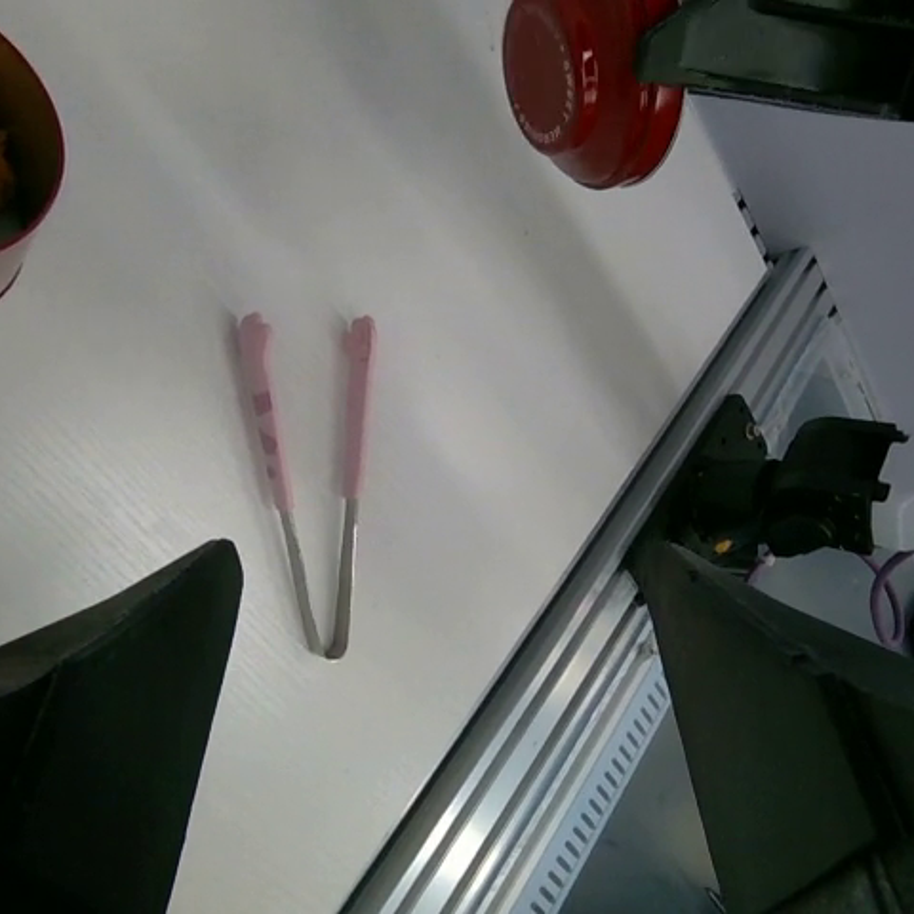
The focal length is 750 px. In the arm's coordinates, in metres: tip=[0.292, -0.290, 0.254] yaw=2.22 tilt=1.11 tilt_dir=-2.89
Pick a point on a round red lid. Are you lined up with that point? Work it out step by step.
Round red lid: at (581, 109)
Where the gripper would land if lowered vertically: (126, 545)
Gap right in the image ≈ 0.078 m
Gap up in the image ≈ 0.143 m
Image right, in the arm's axes = (cos(yaw), sin(yaw)) = (cos(2.22), sin(2.22)) = (-0.605, 0.797)
Image up, in the arm's axes = (-sin(yaw), cos(yaw)) = (-0.797, -0.605)
Move = gap right × image right + gap up × image up = 0.078 × (-0.605, 0.797) + 0.143 × (-0.797, -0.605) = (-0.161, -0.024) m
Target = tip + move = (0.292, -0.290) + (-0.161, -0.024) = (0.131, -0.314) m
Length of the move = √((-0.161)² + (-0.024)²) = 0.163 m
Lined up (within 0.02 m)? 0.163 ≥ 0.02, so no
